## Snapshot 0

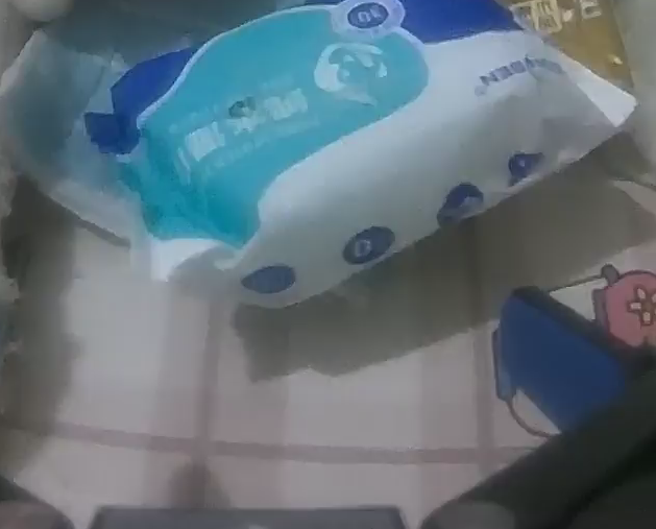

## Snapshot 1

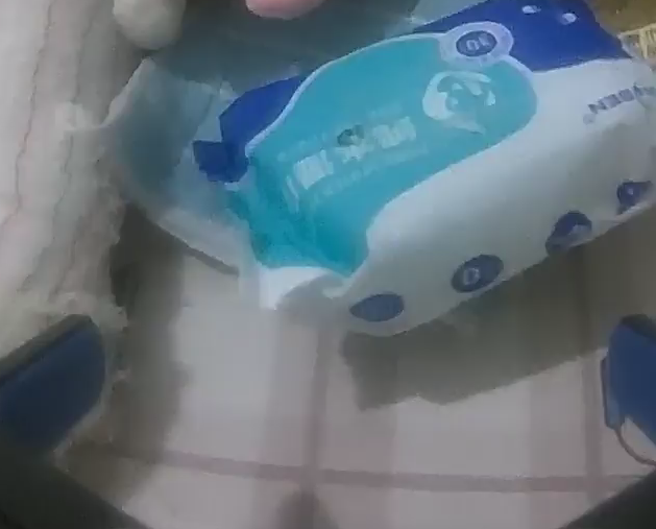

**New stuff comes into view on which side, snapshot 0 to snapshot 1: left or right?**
left

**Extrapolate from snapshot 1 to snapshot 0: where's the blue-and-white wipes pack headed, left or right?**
left

